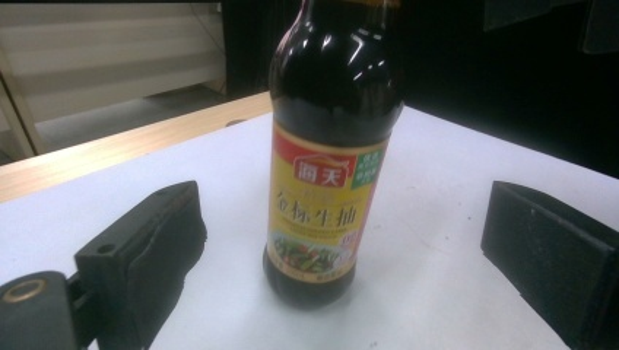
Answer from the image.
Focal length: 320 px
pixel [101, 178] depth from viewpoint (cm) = 30
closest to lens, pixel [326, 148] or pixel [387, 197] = pixel [326, 148]
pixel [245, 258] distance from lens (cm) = 25
